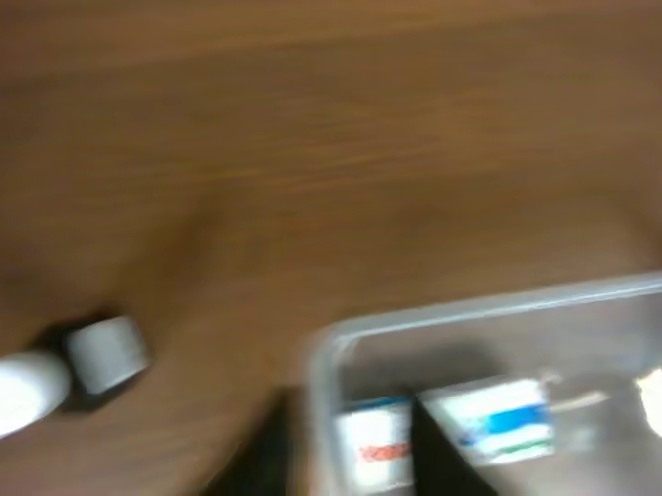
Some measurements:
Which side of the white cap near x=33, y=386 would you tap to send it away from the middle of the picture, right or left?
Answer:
Right
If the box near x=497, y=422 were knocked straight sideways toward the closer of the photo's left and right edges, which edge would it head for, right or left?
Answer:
Right
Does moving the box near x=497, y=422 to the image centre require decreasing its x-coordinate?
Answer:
Yes
